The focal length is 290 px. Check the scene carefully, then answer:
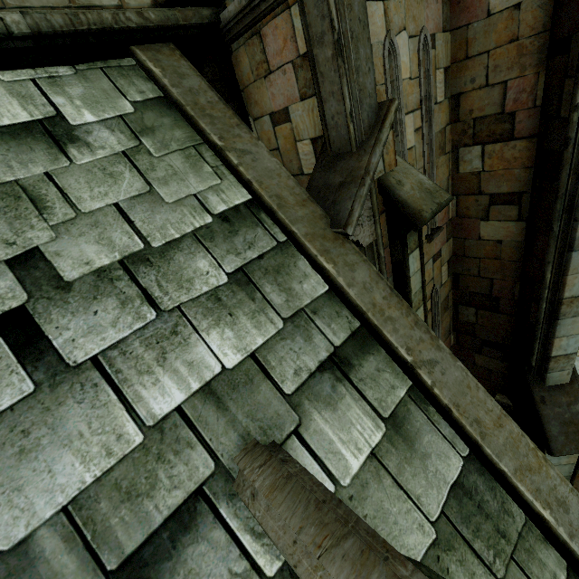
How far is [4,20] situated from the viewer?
2.69 metres

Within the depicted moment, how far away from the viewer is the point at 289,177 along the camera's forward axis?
3.46 meters

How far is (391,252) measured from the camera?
4035mm

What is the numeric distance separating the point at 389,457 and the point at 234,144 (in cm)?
365

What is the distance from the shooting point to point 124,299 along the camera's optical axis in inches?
94.4

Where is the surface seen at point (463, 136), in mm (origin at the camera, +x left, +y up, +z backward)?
(-3149, 2773, -5234)

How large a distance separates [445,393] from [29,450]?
3.42 metres

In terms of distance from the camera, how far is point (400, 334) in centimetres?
305

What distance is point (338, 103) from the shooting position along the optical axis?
10.9 ft

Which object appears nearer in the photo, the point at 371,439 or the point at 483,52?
the point at 371,439

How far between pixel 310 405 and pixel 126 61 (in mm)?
4448

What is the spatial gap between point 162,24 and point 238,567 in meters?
5.47

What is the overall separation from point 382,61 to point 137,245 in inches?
147

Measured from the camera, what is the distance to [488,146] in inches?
199

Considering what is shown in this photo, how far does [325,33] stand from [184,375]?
12.0 feet

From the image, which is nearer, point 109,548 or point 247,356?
point 109,548

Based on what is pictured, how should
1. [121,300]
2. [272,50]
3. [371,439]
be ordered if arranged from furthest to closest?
[272,50]
[371,439]
[121,300]

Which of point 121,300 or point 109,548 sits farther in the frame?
point 121,300

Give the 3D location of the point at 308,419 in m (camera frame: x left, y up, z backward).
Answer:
(-0.17, -1.13, -2.51)

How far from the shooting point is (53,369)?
2.06 metres

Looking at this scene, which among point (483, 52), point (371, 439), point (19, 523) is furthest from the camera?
point (483, 52)

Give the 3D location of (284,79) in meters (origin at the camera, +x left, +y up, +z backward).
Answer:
(0.07, 2.86, -3.94)

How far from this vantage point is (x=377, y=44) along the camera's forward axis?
356cm
